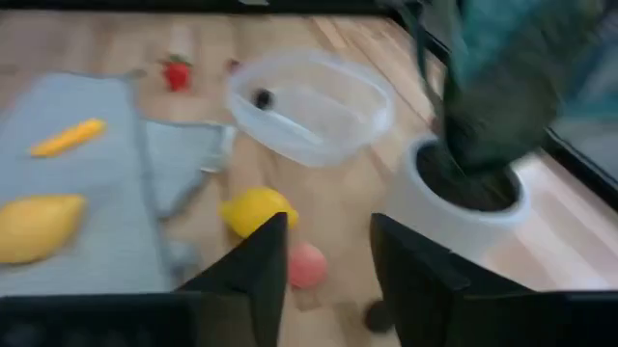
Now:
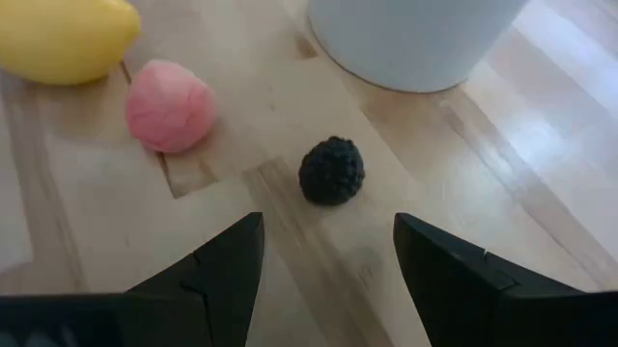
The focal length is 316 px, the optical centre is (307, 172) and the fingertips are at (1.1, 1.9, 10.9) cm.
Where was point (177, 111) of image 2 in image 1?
[312, 270]
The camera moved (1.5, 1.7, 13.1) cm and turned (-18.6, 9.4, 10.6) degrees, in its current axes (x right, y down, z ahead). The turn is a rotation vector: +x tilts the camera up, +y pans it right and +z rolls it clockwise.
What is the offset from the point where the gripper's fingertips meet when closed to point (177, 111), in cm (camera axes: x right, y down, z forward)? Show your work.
Match in image 1: (312, 270)
Lens distortion: small
Without the rotation = (312, 270) rotated by (18.6, -9.4, -10.6) degrees = (269, 167)
Disparity in x = 269 - 177 = 92 px
Pixels from centre = 269 - 307 = -38 px
Depth = (focal length · move right - pixels from centre · move ahead) / disparity = (316 · 1.5 - (-38) · 13.1) / 92 = (474 - (-497.8)) / 92 = 971.8 / 92 = 10.6 cm
Right of the camera = (x - centre x) · depth / focal length = (177 - 307) · 10.6 / 316 = -4.4 cm
Down from the camera = (y - centre y) · depth / focal length = (111 - 172) · 10.6 / 316 = -2.0 cm
Offset = (right, down, depth) - fingertips = (-4.4, -2.0, 10.6) - (1.1, 1.9, 10.9) = (-5.5, -3.9, -0.3) cm
Would closing now pinch that exact spot? no
